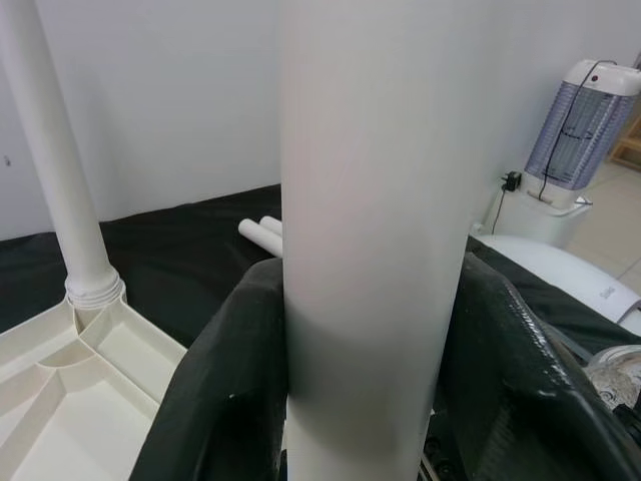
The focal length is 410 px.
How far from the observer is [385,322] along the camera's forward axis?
0.214ft

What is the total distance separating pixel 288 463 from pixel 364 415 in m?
0.03

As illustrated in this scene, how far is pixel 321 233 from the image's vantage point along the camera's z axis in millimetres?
63

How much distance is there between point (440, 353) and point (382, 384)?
0.01m

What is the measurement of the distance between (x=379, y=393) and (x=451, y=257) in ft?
0.09

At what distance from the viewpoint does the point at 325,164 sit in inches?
2.39

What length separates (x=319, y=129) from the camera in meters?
0.06

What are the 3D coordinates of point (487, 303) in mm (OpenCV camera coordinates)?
(28, 10, 67)

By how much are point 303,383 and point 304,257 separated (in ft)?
0.09

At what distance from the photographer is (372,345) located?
0.220 ft

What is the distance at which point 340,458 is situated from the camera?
0.267ft

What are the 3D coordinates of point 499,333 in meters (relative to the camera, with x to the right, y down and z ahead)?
(0.027, 0.014, 0.062)

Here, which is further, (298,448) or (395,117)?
(298,448)

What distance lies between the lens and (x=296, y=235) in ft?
0.22

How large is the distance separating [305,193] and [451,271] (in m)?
0.03

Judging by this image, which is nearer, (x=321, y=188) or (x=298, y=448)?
(x=321, y=188)

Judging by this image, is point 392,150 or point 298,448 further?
point 298,448

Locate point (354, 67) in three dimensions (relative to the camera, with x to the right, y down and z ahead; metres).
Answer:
(0.004, -0.024, 0.056)

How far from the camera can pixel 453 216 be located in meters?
0.06

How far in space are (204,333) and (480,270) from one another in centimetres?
5.0

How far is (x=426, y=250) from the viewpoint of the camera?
0.06 m
